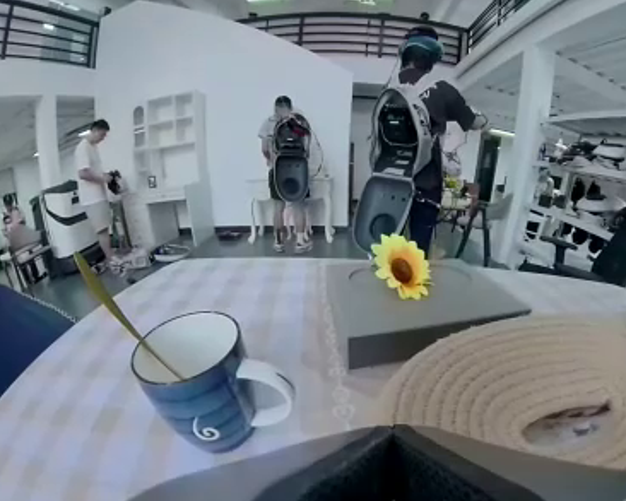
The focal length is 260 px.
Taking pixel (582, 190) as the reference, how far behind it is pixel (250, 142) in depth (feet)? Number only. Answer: 5
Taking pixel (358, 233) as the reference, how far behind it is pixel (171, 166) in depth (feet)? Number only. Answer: 6
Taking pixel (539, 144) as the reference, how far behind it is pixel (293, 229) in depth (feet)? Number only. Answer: 4
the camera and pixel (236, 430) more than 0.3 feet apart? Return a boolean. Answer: true
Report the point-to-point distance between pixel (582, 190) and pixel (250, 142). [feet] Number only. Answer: 12
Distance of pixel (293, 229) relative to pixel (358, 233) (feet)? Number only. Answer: 5
